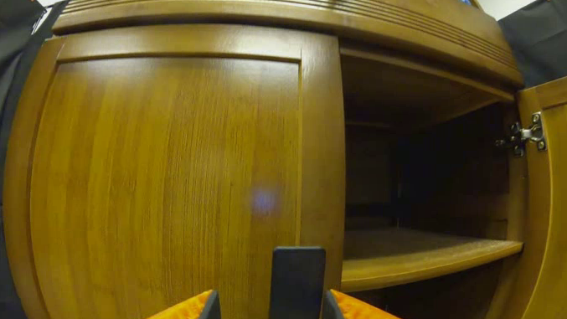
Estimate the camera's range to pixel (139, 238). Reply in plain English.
Looking through the camera, pixel (139, 238) is about 0.150 m away.
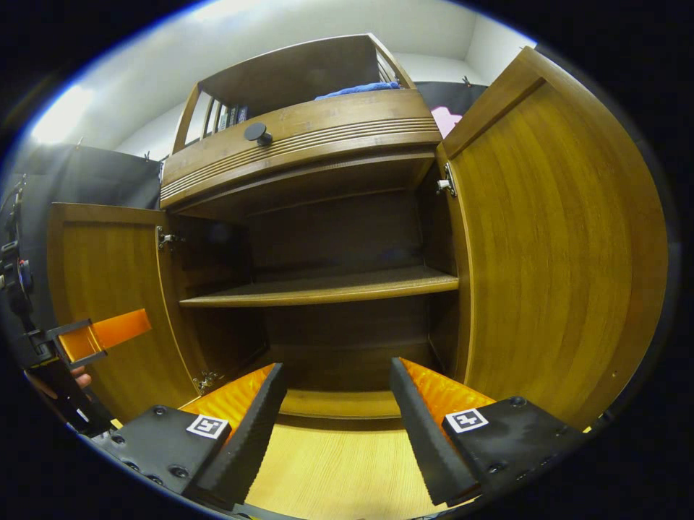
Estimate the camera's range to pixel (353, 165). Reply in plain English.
Looking through the camera, pixel (353, 165) is about 0.336 m away.
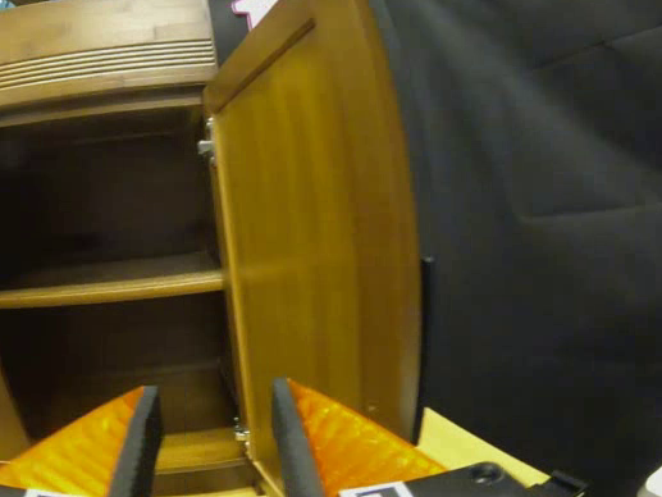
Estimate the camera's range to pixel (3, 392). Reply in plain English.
Looking through the camera, pixel (3, 392) is about 0.316 m away.
